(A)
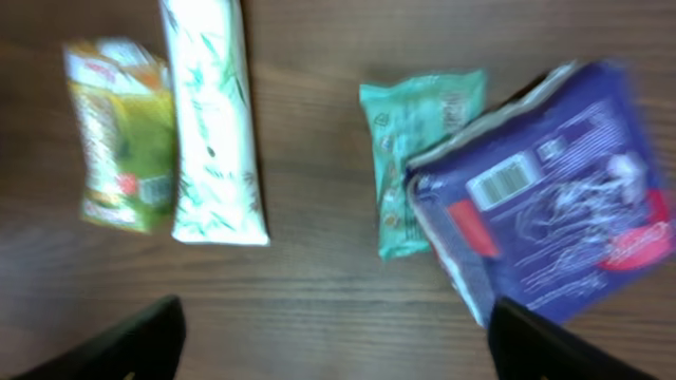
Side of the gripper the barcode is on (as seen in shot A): right
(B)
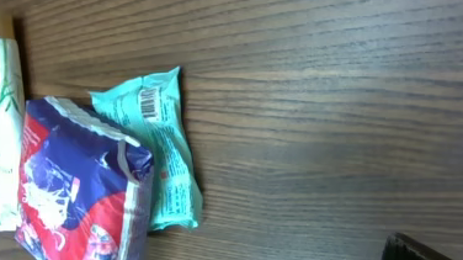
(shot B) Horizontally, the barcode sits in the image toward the left.
